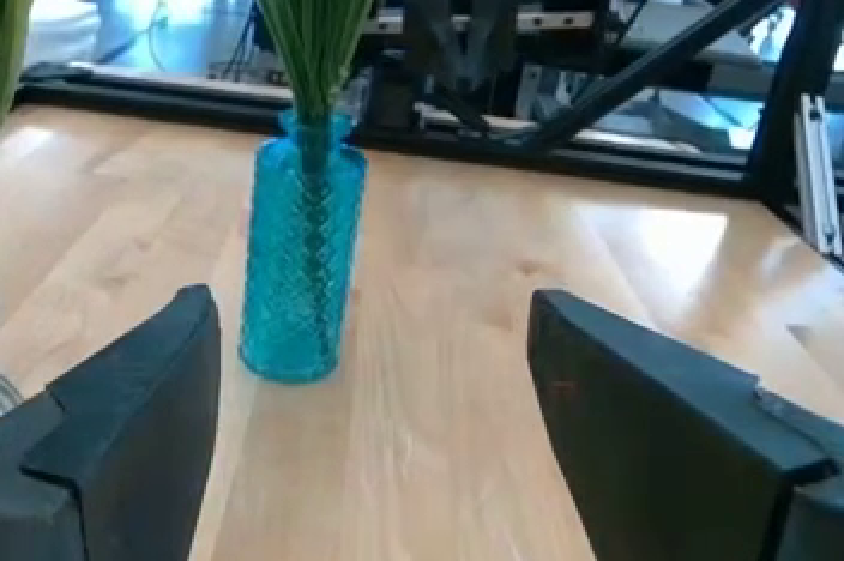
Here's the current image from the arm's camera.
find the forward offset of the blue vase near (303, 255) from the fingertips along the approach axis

0.238 m

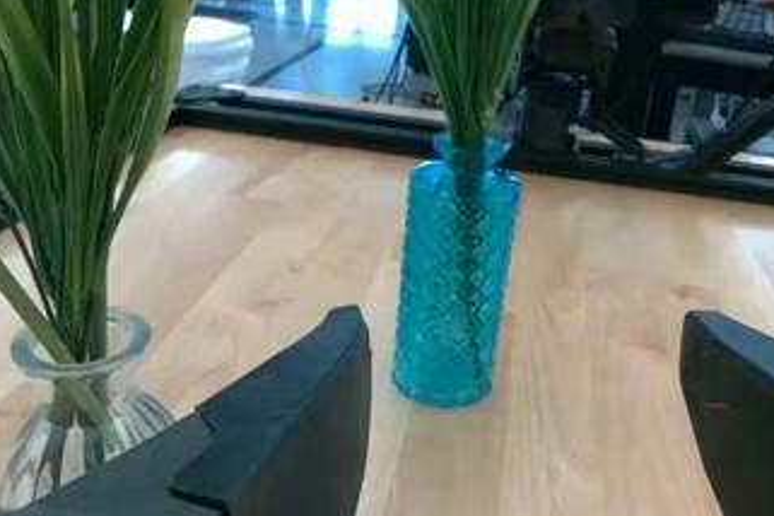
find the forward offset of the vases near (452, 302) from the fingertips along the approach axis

0.238 m

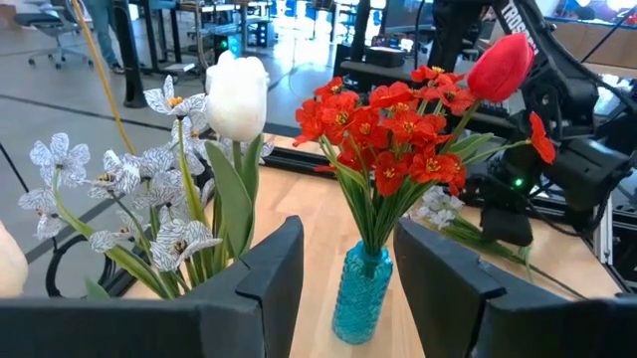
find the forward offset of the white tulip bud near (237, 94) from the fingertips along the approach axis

0.083 m

